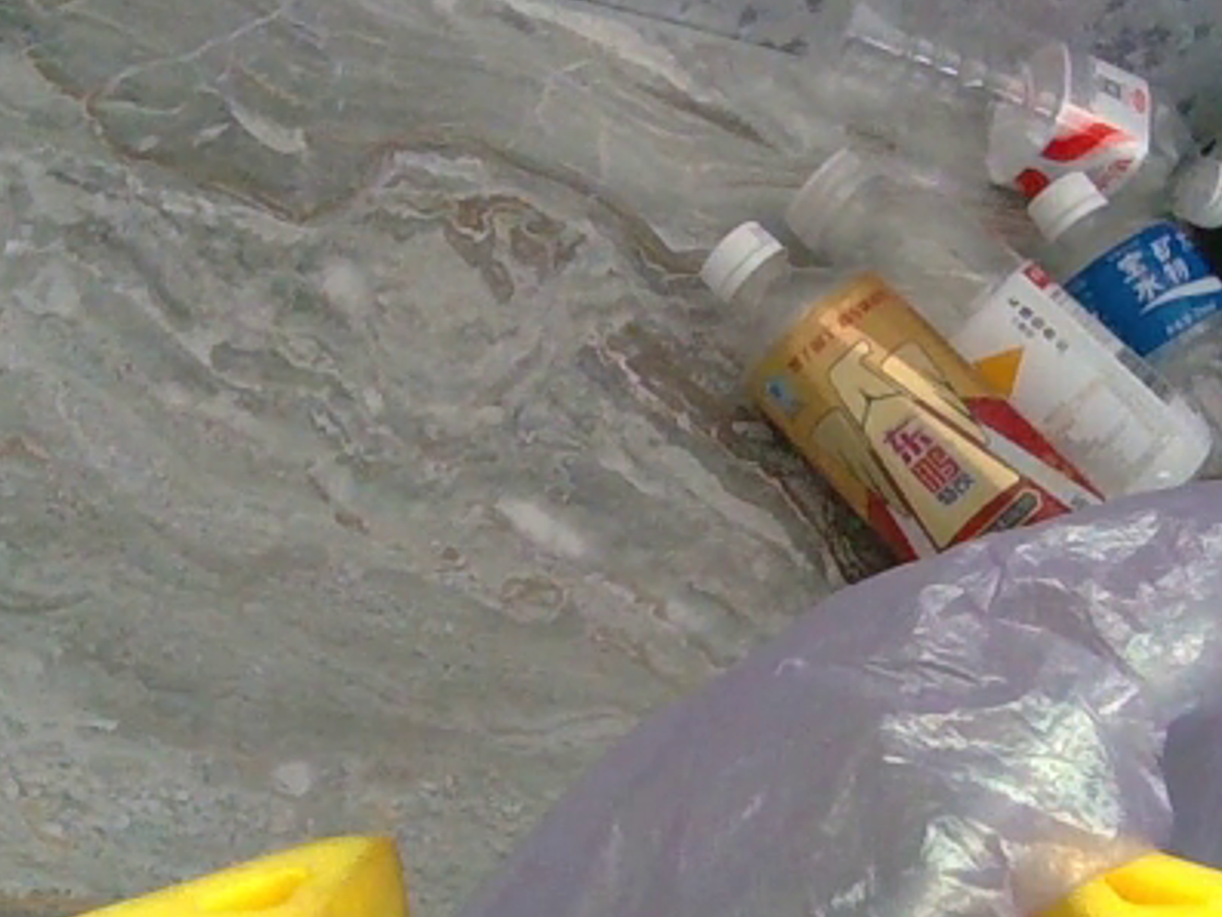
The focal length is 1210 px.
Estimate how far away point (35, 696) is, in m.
0.33
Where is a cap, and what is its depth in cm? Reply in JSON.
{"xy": [746, 244], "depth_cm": 44.6}
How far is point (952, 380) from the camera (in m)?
0.42
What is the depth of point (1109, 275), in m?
0.51
